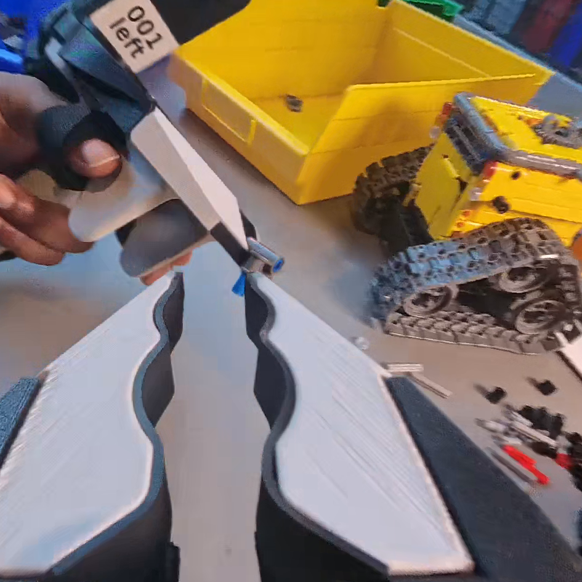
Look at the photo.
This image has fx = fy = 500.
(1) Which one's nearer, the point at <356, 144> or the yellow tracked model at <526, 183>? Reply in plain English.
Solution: The point at <356, 144> and the yellow tracked model at <526, 183> differ in depth, and the closer of them is the yellow tracked model at <526, 183>.
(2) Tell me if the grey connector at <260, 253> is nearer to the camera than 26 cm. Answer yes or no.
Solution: Yes
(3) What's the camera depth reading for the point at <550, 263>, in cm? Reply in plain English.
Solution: From the viewpoint of this photo, the point at <550, 263> is 32.3 cm away.
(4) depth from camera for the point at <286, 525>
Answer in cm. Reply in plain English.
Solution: The point at <286, 525> has a depth from the camera of 6.9 cm.
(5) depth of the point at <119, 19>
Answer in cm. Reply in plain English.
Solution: The distance from the camera to the point at <119, 19> is 25.0 cm.
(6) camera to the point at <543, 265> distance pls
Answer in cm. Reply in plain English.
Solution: The distance from the camera to the point at <543, 265> is 32.4 cm.
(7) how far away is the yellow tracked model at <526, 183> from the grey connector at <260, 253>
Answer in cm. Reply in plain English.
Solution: A straight line from the grey connector at <260, 253> to the yellow tracked model at <526, 183> would be 19.4 cm long.
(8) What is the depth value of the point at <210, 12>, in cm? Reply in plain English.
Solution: From where the picture was taken, the point at <210, 12> is about 26.3 cm away.
